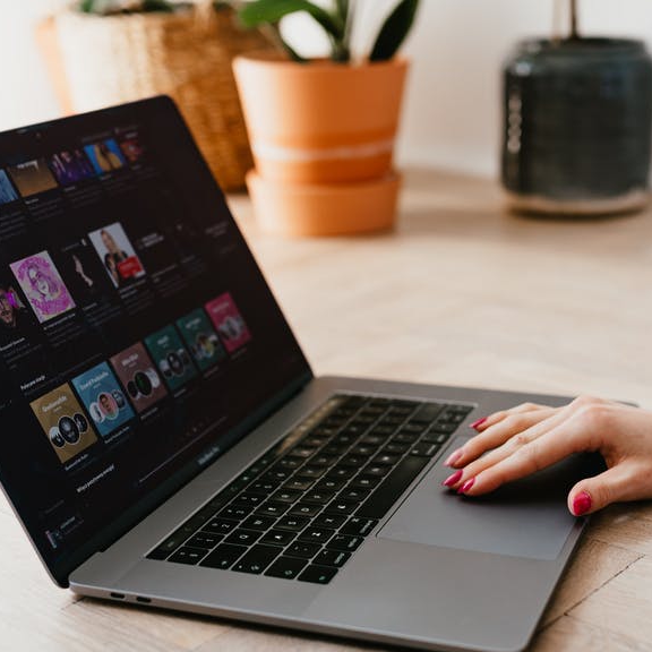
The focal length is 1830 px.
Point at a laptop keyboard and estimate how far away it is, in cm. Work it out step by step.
Pixel: (316, 490)
Endpoints: (147, 558), (465, 405)
Size in the image = √((465 - 147)² + (558 - 405)²) = 353 px
Real size ≈ 18.1 cm
Distance = focal length · real size / size in the image = 1830 · 18.1 / 353 = 93.8 cm
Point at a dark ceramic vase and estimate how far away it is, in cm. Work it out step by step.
Pixel: (578, 126)
Endpoints: (566, 214), (589, 37)
Size in the image = √((589 - 566)² + (214 - 37)²) = 178 px
Real size ≈ 16.2 cm
Distance = focal length · real size / size in the image = 1830 · 16.2 / 178 = 166.6 cm
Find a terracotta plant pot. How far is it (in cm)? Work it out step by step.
Pixel: (322, 143)
Endpoints: (301, 65), (344, 232)
Size in the image = √((344 - 301)² + (232 - 65)²) = 172 px
Real size ≈ 15.7 cm
Distance = focal length · real size / size in the image = 1830 · 15.7 / 172 = 167.0 cm
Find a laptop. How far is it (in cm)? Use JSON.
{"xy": [194, 401], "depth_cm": 98.6}
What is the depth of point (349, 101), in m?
1.627
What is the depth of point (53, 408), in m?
0.896
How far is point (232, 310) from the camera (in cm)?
104.5
